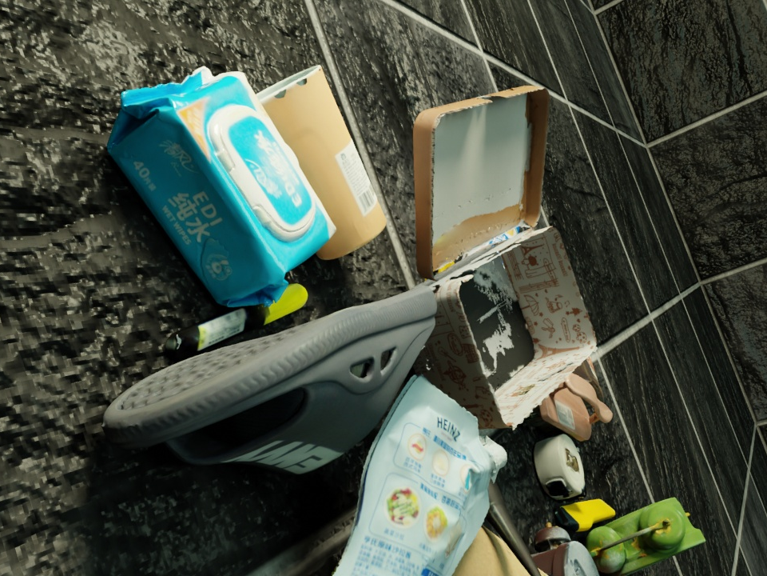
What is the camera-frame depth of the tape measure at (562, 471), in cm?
78.2
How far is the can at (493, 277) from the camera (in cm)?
79.5
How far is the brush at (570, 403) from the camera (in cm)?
81.1
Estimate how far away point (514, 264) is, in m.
0.577
